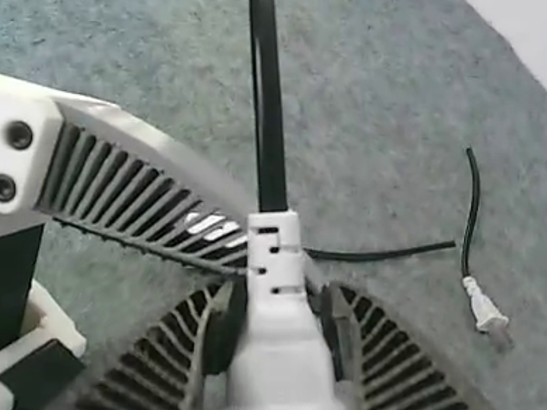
Pixel (484, 66) has a depth from the camera of 56 cm.
In camera coordinates, pixel (452, 48) has a depth of 56 cm.
The estimated depth of pixel (329, 167) from the camera is 46 cm.
Pixel (391, 257) lies at roughly 43 cm from the camera.
